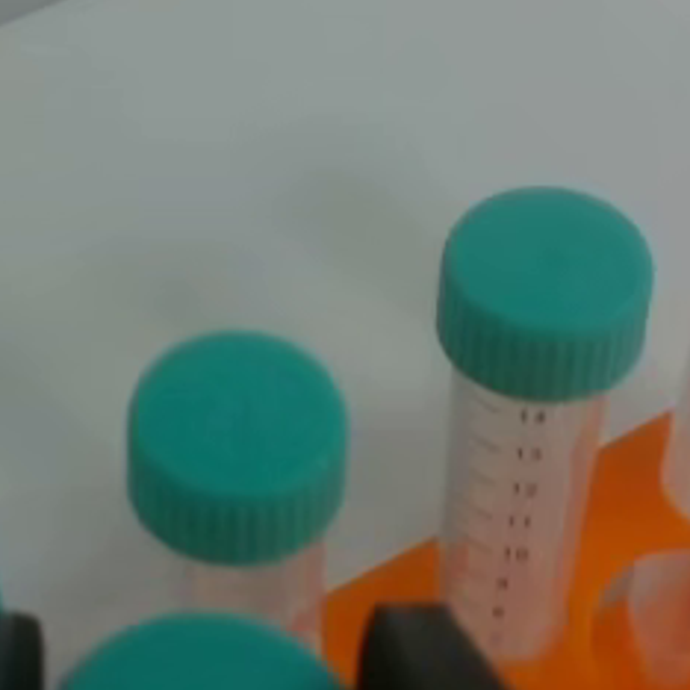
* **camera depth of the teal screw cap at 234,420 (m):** 0.201
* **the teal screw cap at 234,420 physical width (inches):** 1.0
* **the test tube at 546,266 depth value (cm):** 20.8
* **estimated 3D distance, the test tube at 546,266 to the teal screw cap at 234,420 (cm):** 4.1
